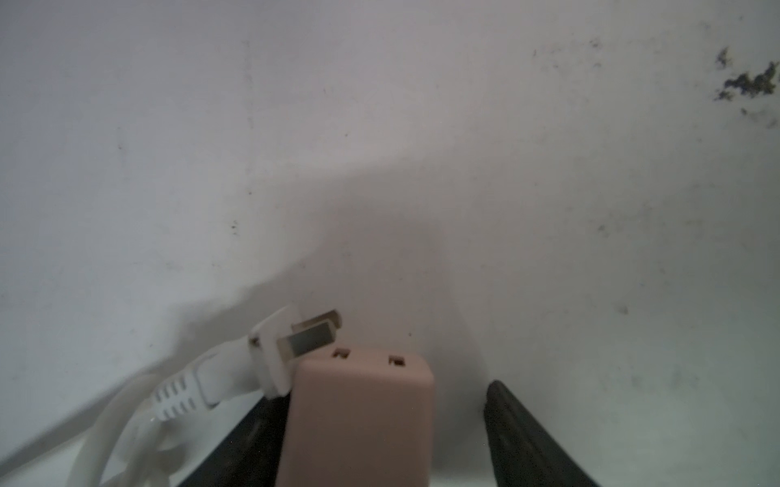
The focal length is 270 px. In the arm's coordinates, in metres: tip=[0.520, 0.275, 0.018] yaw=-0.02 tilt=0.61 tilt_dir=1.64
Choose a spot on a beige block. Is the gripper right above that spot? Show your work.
Beige block: pixel (359, 416)
Where the gripper would land: (386, 395)
Gap right in the picture ≈ -0.007 m
Gap up in the picture ≈ 0.001 m
Picture right, in the arm's axes = (cos(yaw), sin(yaw)) = (cos(-0.02), sin(-0.02)) = (1.000, -0.020)
Picture up, in the arm's axes = (-sin(yaw), cos(yaw)) = (0.020, 1.000)
Move = gap right · picture right + gap up · picture up = -0.007 · (1.000, -0.020) + 0.001 · (0.020, 1.000) = (-0.007, 0.001) m
New position = tip + move = (0.520, 0.275) + (-0.007, 0.001) = (0.513, 0.276) m
Length of the move = √((-0.007)² + 0.001²) = 0.007 m
Lined up (within 0.02 m)? 0.007 < 0.02, so yes
